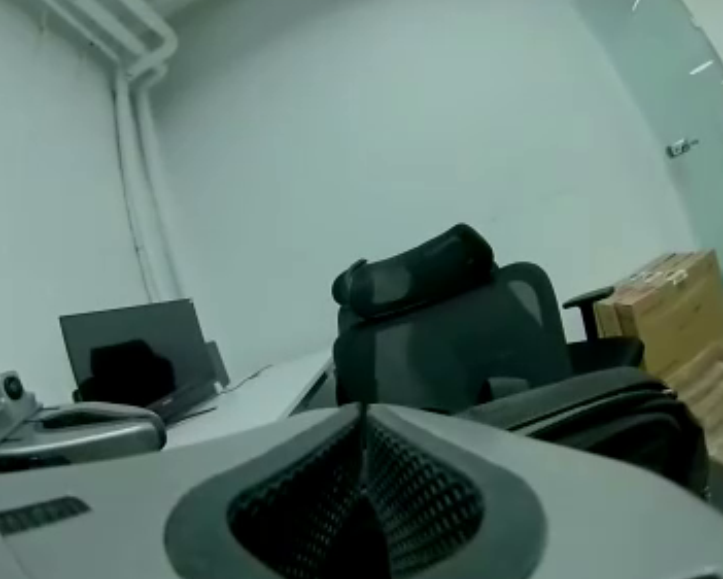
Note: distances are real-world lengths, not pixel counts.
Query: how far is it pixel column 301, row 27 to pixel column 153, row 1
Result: Around 988 mm.
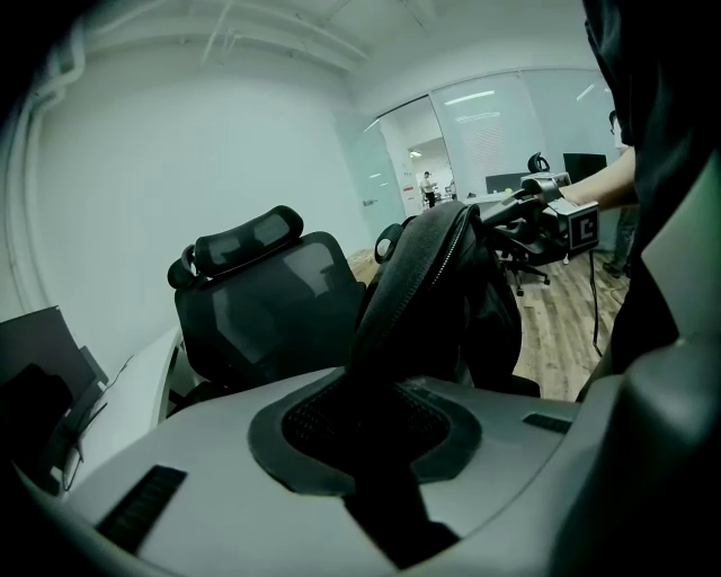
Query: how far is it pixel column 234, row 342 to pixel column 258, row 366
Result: Around 96 mm.
